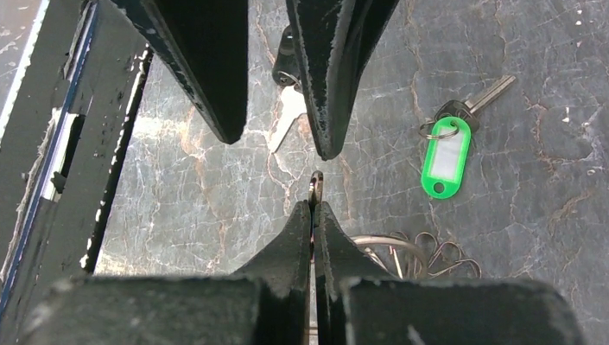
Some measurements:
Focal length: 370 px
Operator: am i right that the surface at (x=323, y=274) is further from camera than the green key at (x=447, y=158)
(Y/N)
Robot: N
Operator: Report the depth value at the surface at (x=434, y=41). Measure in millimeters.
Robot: 233 millimeters
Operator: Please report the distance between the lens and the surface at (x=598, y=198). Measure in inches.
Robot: 7.5 inches
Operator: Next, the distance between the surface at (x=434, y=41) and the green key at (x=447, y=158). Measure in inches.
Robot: 3.1 inches
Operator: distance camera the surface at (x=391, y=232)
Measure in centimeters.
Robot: 21.6 centimeters
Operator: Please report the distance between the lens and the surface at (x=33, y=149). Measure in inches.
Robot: 11.9 inches
